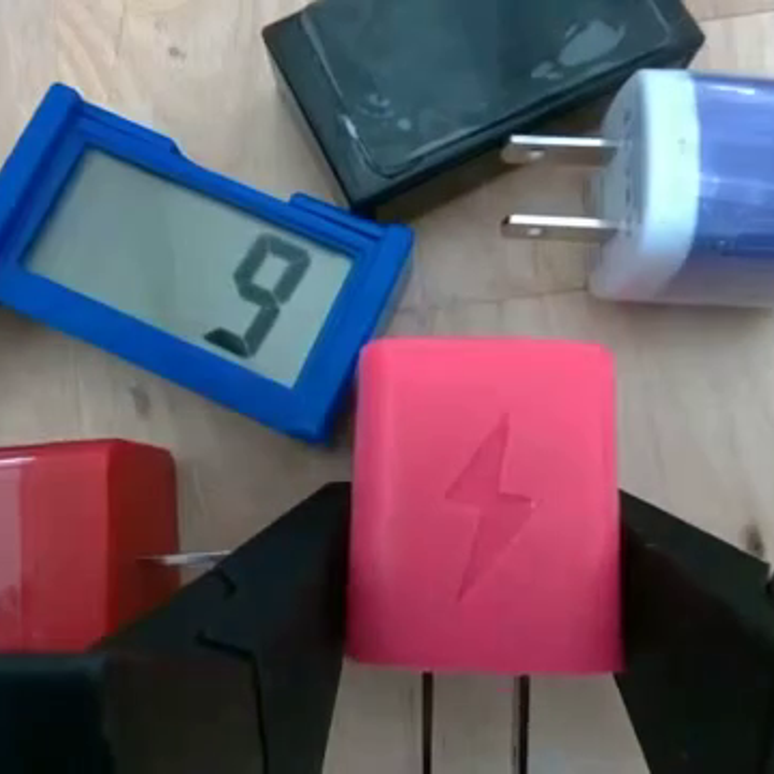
**Can you estimate how wide the red charger block at pixel (x=486, y=529) actually is, in centimetres? No need to be exact.**
3

**depth from camera for the red charger block at pixel (x=486, y=529)
Measure in centimetres. No need to be exact.**
8

